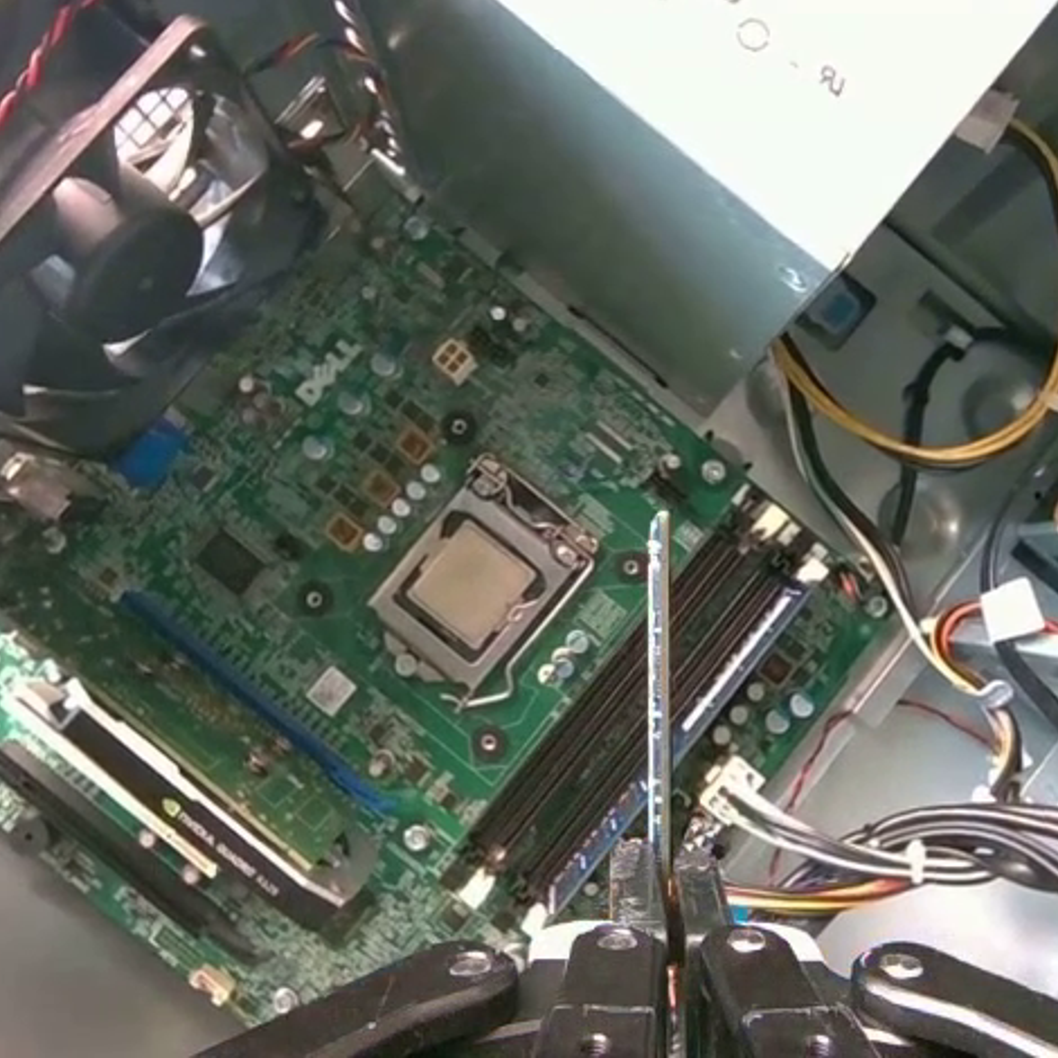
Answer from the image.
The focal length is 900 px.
[request] Suppose a robot must pull the fan at 113,241, not push it, so it lines up with the image centre. Which side of the fan at 113,241 should the gripper hold, right or left?
[reply] right
[request] If the fan at 113,241 were pushed toward the left edge of the photo, would it get horizontally farther from the processor socket at 500,561?
[reply] yes
[request] If you cropped rows off the top of the photo one at a time, which of the fan at 113,241 or the processor socket at 500,561 would disappear first?
[reply] the fan
[request] If the photo were a map with north at the top, would the fan at 113,241 be north of the processor socket at 500,561?
[reply] yes
